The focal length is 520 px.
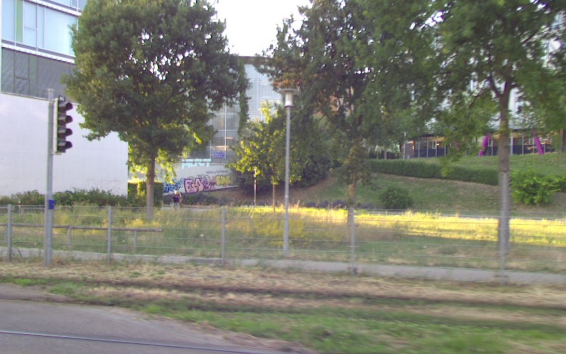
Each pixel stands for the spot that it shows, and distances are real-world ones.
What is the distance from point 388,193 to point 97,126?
32.4m

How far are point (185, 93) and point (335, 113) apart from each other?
724 cm

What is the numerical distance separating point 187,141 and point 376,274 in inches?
553

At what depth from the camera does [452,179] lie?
5365cm

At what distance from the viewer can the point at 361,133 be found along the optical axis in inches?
767

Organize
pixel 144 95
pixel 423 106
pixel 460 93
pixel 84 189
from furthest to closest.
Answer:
pixel 84 189 > pixel 144 95 > pixel 423 106 > pixel 460 93

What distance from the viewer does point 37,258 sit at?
36.6 ft

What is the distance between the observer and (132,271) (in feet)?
31.6

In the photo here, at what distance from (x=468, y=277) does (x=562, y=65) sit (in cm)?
780

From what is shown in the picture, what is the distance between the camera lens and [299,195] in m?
59.9

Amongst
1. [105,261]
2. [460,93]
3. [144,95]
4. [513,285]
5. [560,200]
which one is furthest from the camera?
[560,200]

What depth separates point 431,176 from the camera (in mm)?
55170

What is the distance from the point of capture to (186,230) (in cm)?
1607

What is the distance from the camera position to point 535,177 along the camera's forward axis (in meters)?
46.0

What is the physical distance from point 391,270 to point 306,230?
7232 millimetres

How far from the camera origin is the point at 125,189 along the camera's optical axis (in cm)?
3589

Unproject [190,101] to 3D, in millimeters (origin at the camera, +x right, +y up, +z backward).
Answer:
(-4029, 3202, -22489)

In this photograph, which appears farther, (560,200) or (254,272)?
(560,200)

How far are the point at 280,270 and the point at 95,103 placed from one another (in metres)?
14.7

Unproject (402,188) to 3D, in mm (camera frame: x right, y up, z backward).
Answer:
(11580, -1106, -51277)

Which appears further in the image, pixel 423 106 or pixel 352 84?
pixel 352 84

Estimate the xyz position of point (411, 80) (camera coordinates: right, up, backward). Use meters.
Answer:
(3.68, 2.70, -15.24)

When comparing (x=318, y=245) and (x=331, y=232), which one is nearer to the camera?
(x=318, y=245)
